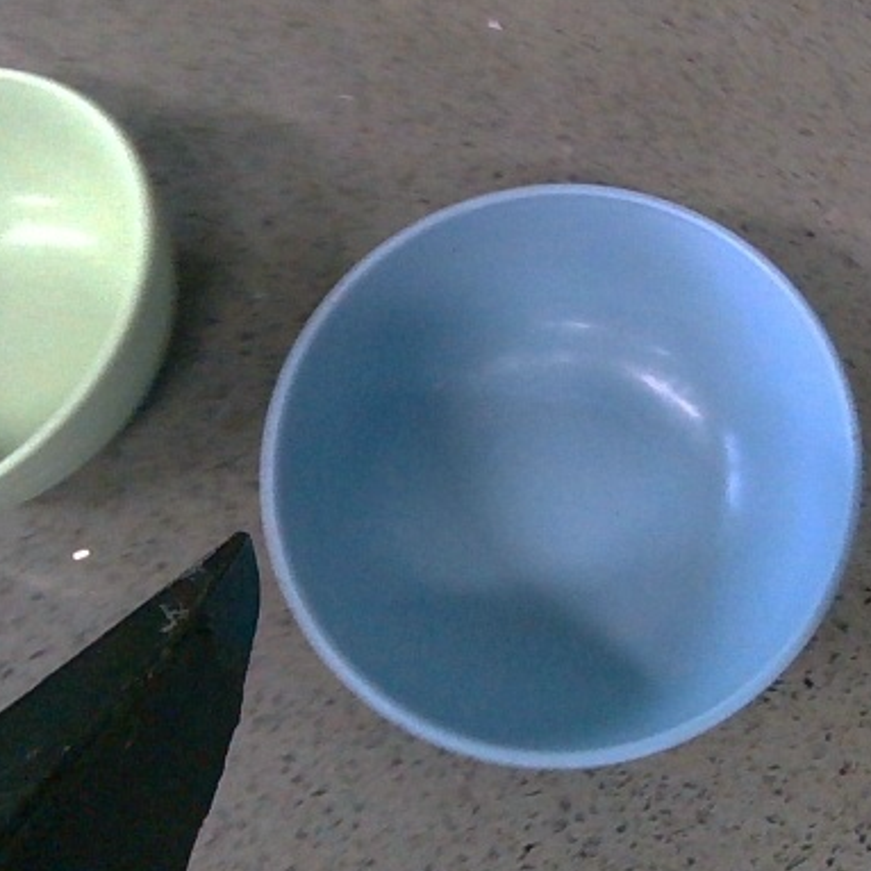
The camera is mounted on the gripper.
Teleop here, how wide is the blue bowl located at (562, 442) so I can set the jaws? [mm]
For the blue bowl located at (562, 442), the width is 131 millimeters.
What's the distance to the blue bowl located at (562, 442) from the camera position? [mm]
The depth of the blue bowl located at (562, 442) is 257 millimeters.
